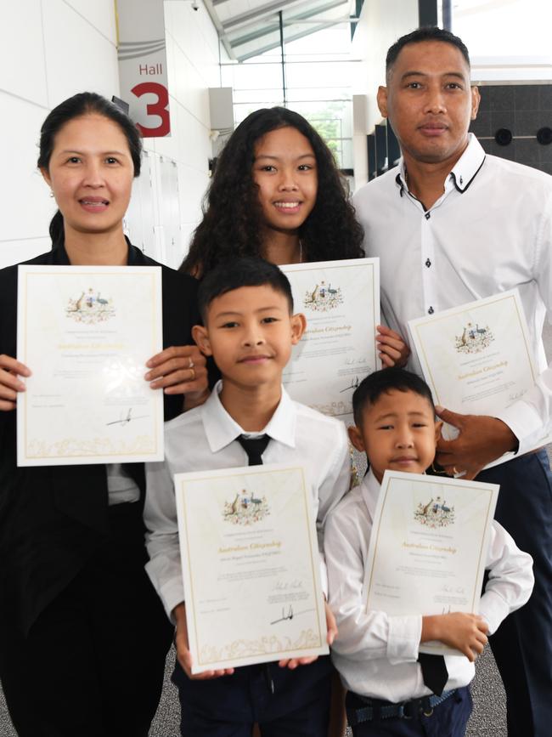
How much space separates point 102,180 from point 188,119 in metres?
8.58

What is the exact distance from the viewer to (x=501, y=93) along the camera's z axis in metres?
8.05

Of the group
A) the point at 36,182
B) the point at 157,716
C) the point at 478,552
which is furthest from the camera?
the point at 36,182

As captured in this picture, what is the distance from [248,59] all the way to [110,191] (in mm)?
15375

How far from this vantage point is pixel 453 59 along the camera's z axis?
167 cm

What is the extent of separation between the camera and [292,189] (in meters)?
1.66

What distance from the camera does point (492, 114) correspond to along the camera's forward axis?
815cm

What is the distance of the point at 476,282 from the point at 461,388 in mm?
300

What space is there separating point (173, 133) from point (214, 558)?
300 inches

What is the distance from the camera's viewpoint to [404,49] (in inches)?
67.1

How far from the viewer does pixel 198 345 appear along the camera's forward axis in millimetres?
1421

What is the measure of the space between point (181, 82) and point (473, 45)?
4.74 meters

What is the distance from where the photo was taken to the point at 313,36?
15.5 meters

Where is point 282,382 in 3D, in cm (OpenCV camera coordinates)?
(1, 3, 156)

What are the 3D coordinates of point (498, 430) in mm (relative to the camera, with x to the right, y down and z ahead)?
(494, 137, 1472)

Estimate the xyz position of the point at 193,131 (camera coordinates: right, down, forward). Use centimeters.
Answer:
(-123, -352, 987)

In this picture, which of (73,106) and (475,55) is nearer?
(73,106)

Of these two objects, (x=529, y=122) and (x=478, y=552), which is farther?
(x=529, y=122)

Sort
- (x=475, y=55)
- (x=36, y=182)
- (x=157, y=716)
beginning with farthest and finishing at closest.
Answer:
(x=475, y=55) > (x=36, y=182) > (x=157, y=716)

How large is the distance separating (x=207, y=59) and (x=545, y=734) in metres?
11.9

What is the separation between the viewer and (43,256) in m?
1.47

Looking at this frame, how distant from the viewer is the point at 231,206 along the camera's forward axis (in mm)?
1761

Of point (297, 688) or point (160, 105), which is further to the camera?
point (160, 105)
